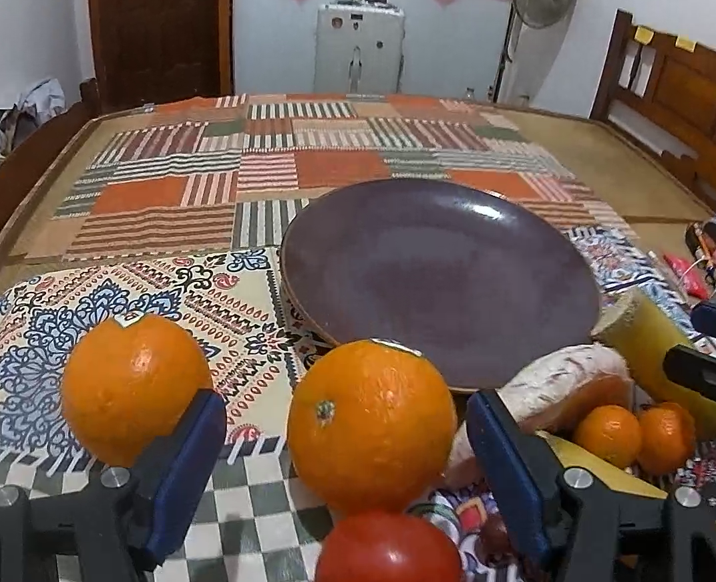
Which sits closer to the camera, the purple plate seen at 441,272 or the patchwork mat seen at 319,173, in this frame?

The purple plate.

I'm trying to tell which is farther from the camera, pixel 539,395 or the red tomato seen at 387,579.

Pixel 539,395.

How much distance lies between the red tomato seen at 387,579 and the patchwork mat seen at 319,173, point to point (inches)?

About 29.1 inches.

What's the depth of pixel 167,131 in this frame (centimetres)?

About 90.9 centimetres.

